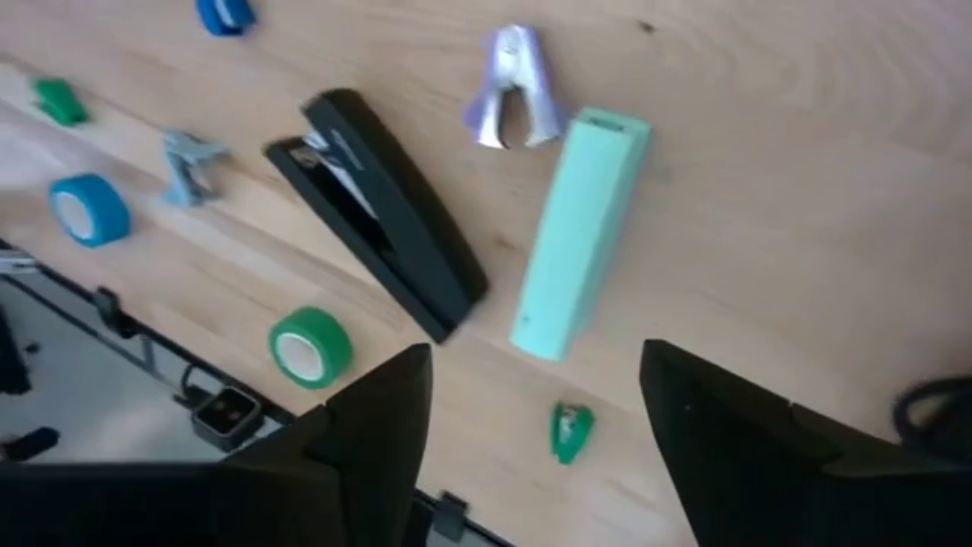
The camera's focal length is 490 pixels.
**Which way across the photo must the pale green stapler seen at (x=605, y=145) be dragged so that it reaches the long black stapler seen at (x=345, y=166)? Choose right or left.
A) right
B) left**
B

**With the gripper camera view in mind, would the long black stapler seen at (x=345, y=166) be wider than 3.1 centimeters?
A) Yes
B) No**
A

